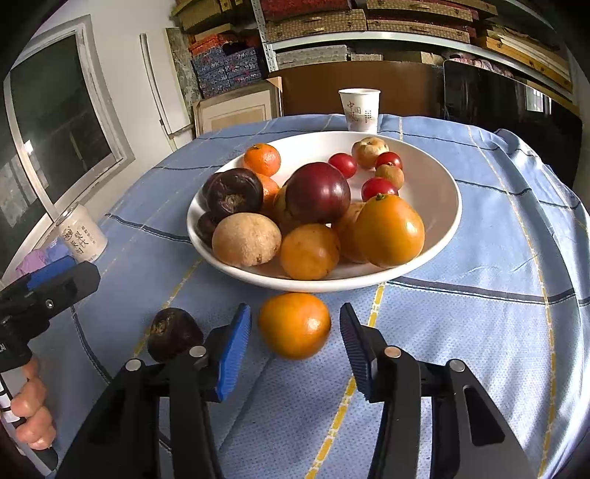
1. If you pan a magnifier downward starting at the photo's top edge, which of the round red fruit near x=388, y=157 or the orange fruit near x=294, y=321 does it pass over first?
the round red fruit
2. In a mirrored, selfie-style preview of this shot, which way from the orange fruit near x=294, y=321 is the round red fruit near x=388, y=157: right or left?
left
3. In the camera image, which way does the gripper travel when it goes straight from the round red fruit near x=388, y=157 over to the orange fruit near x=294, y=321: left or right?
left
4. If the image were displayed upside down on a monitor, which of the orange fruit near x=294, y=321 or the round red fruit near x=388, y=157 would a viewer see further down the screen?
the round red fruit
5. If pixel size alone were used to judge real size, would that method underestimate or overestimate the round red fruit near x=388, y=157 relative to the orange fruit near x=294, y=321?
underestimate
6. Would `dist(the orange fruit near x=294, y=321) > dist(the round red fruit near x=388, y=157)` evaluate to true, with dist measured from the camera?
no
